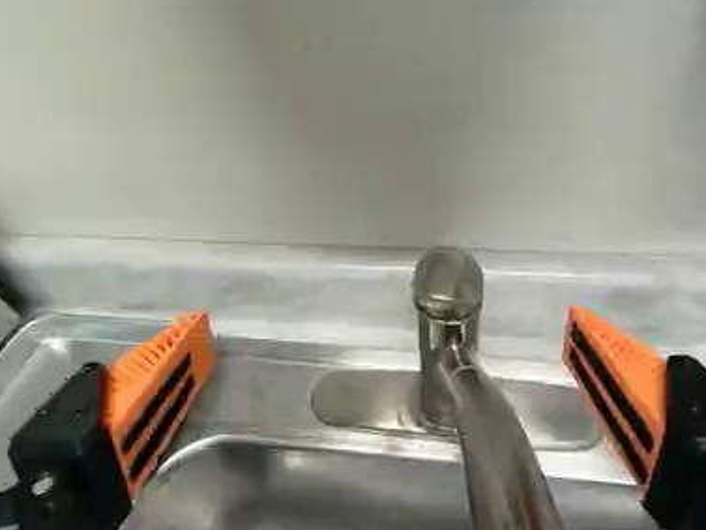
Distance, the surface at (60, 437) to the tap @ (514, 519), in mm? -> 160 mm
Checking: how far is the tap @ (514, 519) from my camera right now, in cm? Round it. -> 18 cm
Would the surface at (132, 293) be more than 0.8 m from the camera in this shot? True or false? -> false
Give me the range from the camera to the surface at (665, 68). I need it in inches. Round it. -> 10 in
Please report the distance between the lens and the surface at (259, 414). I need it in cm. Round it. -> 45 cm
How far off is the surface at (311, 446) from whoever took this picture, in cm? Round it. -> 42 cm
